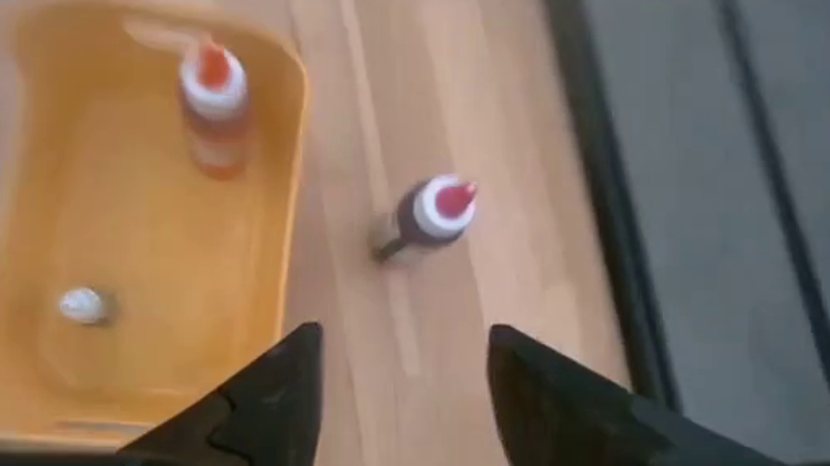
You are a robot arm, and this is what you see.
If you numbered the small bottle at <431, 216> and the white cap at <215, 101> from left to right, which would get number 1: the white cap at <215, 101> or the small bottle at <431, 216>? the white cap
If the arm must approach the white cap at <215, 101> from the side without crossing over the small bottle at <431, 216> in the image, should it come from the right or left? left
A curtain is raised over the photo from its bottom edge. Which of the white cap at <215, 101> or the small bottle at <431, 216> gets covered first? the small bottle
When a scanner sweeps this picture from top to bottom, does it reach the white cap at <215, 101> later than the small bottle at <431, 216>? no
